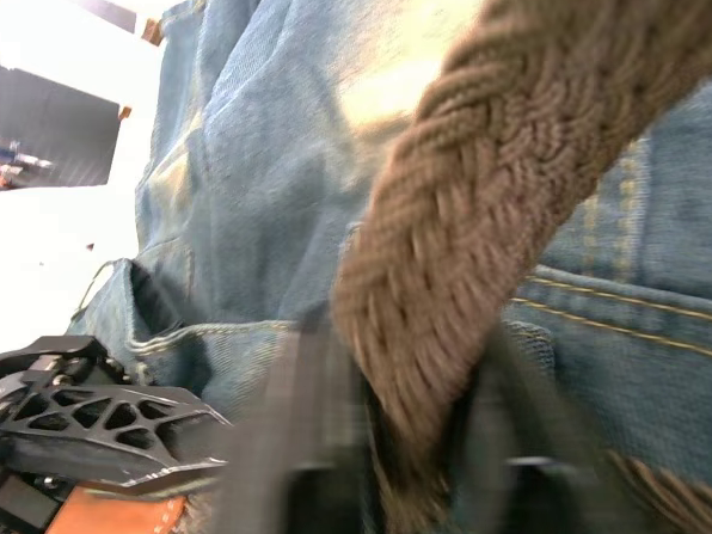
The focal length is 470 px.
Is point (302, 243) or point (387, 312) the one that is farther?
point (302, 243)

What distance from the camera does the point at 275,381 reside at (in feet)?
0.21

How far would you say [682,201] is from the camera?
93mm

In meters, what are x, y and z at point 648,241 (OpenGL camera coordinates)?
(0.061, 0.005, -0.096)

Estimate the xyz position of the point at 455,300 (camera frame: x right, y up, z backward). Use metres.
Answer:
(0.013, -0.004, -0.060)

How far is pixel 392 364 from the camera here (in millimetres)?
63

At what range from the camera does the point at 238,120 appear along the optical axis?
8.24 inches

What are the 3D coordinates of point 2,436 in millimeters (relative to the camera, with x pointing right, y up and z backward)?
(-87, -42, -115)

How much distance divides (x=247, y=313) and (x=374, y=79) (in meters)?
0.10

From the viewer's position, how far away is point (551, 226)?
6.0 centimetres

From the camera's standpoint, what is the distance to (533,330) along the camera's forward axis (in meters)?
0.11

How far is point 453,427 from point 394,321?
0.061 feet

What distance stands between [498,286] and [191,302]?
0.19 m

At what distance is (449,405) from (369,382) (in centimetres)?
1.2

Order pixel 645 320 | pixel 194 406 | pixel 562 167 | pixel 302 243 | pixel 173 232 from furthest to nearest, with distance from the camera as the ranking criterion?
1. pixel 173 232
2. pixel 302 243
3. pixel 194 406
4. pixel 645 320
5. pixel 562 167

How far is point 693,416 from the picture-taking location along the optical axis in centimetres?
8.5

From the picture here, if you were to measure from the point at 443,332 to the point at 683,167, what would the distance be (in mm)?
72

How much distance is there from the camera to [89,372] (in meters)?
0.15

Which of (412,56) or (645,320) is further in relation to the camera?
(412,56)

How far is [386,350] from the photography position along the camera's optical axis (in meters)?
0.06

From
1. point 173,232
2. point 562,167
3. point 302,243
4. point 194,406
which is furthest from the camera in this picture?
point 173,232

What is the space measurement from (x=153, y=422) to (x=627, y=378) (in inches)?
4.47
